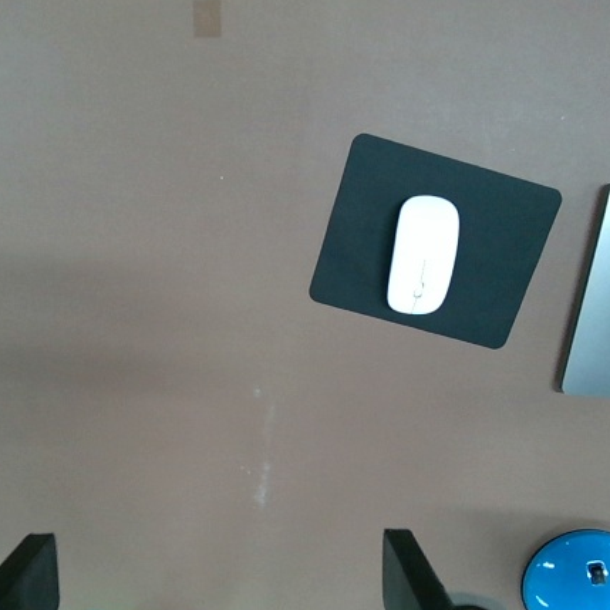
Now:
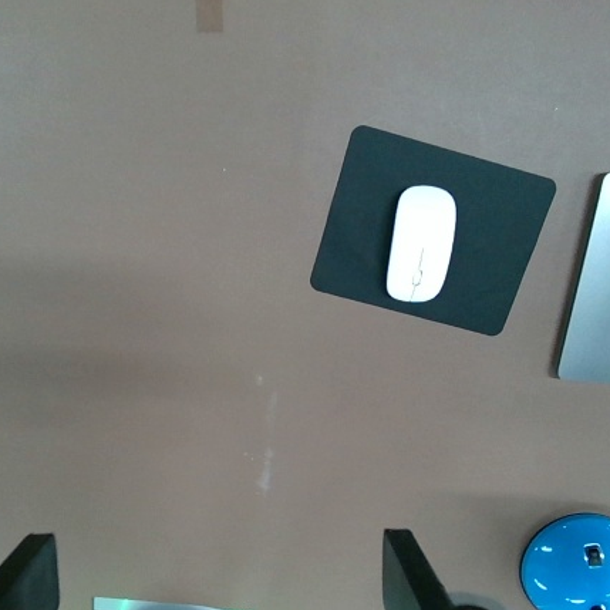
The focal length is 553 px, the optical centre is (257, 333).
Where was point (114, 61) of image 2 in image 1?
[109, 66]
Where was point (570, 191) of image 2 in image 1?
[576, 202]
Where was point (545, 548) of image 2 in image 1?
[547, 564]
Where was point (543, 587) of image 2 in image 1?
[545, 604]
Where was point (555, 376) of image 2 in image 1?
[559, 390]
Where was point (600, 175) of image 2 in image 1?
[607, 186]
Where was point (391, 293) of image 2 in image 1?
[392, 305]
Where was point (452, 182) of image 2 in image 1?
[456, 192]
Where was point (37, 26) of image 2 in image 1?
[30, 29]
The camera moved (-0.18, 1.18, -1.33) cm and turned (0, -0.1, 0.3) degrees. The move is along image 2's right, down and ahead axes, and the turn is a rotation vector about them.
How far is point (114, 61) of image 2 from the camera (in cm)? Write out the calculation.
Same point in image 1: (109, 66)
Lens distortion: small
Corrected for the turn = (109, 66) rotated by (0, 0.1, -0.3) degrees = (109, 67)
Parallax in y = 67 - 61 = 6 px, too small to triangulate
Depth ≈ 50.2 cm
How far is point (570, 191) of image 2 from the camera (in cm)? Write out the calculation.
Same point in image 1: (576, 202)
Lens distortion: small
Corrected for the turn = (576, 202) rotated by (0, 0.1, -0.3) degrees = (577, 200)
Parallax in y = 200 - 191 = 9 px, too small to triangulate
Depth ≈ 53.2 cm
